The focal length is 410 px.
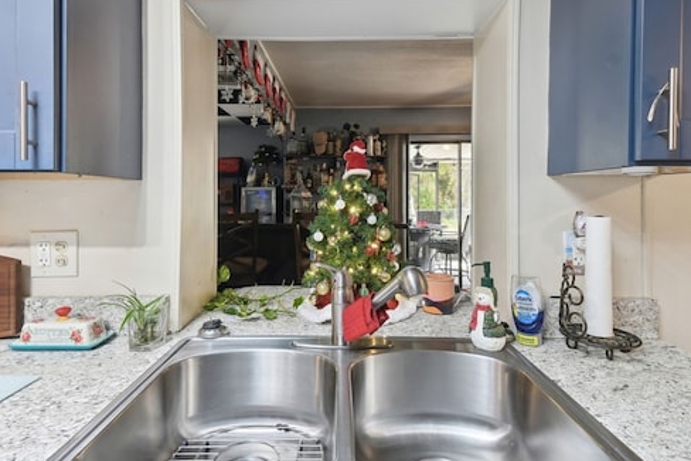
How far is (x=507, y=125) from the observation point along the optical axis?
1129mm

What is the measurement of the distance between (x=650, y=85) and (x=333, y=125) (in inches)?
184

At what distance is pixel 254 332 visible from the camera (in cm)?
116

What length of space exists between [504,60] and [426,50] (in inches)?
86.1

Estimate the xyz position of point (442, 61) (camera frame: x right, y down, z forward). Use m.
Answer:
(0.81, -1.42, 3.38)

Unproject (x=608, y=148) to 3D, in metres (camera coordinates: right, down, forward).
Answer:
(0.53, -0.17, 0.83)

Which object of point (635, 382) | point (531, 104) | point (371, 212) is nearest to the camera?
point (635, 382)

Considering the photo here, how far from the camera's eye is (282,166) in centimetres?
544

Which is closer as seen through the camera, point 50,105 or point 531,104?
point 50,105

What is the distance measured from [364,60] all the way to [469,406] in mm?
2949

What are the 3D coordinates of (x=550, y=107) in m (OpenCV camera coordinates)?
(0.55, -0.33, 1.09)

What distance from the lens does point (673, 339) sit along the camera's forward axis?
1.16 meters

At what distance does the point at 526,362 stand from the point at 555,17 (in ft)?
2.87

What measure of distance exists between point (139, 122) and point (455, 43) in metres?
2.51

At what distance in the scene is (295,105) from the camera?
16.7 feet

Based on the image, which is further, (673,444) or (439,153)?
(439,153)

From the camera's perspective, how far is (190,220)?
48.4 inches

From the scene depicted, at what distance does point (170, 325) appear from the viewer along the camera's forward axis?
45.5 inches

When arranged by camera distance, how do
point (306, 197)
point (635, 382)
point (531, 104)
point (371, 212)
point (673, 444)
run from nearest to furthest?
1. point (673, 444)
2. point (635, 382)
3. point (531, 104)
4. point (371, 212)
5. point (306, 197)

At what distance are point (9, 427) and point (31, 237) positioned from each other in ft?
2.01

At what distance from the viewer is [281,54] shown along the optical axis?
3.19 meters

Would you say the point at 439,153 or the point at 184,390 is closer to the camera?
the point at 184,390

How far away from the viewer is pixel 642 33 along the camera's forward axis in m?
0.75
